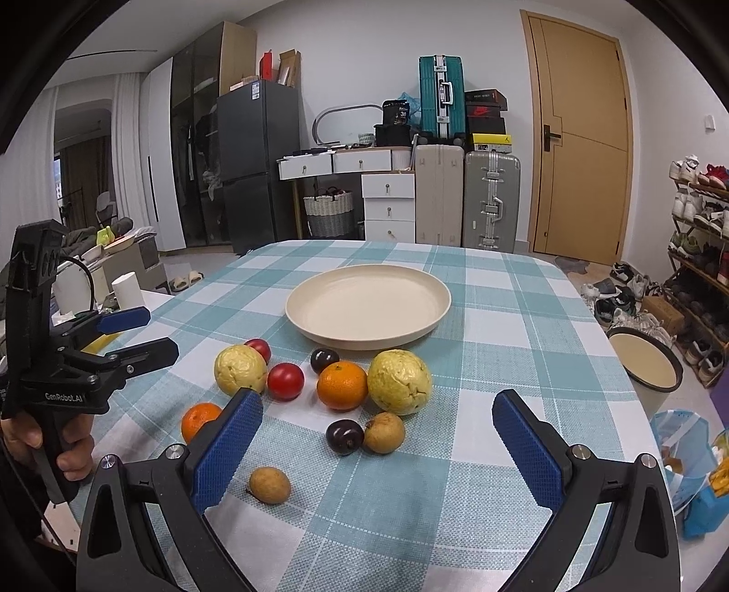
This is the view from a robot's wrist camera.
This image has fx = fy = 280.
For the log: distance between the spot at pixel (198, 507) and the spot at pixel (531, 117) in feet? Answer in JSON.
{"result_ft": 9}

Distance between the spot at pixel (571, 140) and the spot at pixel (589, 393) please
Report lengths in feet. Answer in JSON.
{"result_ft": 8}

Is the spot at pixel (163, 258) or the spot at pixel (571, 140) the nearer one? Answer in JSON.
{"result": "spot at pixel (571, 140)"}

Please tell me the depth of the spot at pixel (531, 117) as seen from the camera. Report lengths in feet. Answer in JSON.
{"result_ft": 5}

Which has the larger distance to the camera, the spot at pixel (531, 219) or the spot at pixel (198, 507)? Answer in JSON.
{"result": "spot at pixel (531, 219)"}

